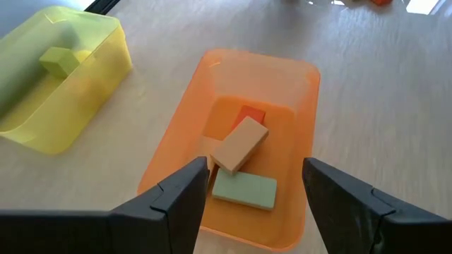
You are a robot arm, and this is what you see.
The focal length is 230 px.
- Tell me how far into the scene the orange block @ column 248, row 111 sits, measured from the camera.
- Around 0.273 metres
- What's farther from the viewpoint: the orange tray @ column 241, row 77 or the green block @ column 247, row 189?
- The orange tray
- Could you tell me whether the green block @ column 247, row 189 would fit into a gap 0.06 metres wide?
- Yep
- Okay, and how long is the green block @ column 247, row 189?
- Around 0.059 metres
- how far away is the green block @ column 247, row 189 from the orange tray @ column 241, row 77
- Around 0.130 metres
